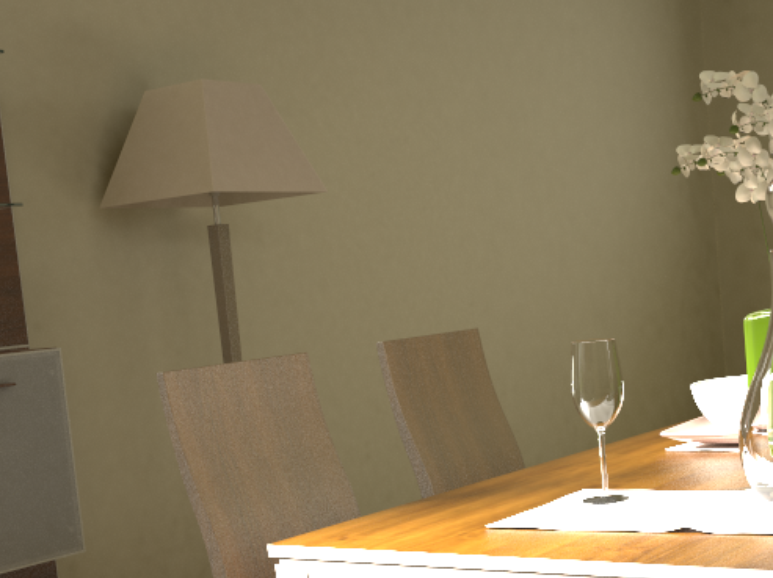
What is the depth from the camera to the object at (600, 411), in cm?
199.2
